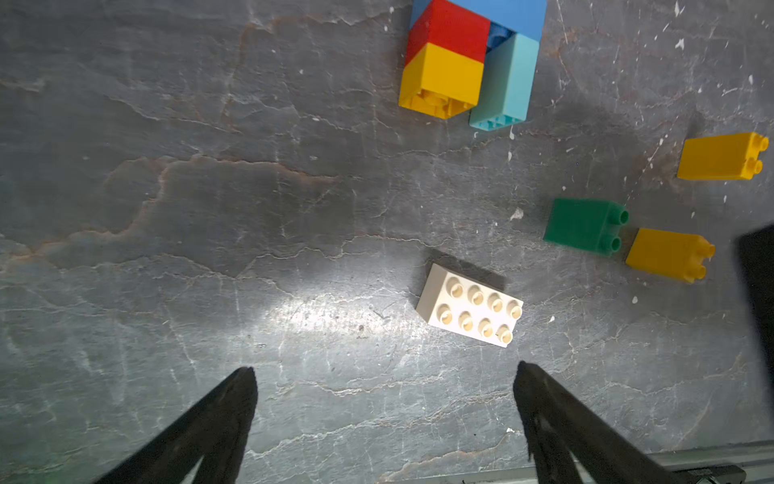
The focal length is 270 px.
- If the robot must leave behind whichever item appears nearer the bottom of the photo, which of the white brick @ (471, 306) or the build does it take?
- The build.
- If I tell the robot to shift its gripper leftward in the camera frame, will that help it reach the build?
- No.
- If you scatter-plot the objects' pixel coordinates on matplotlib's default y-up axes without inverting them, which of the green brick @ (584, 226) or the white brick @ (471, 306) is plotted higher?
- The white brick.
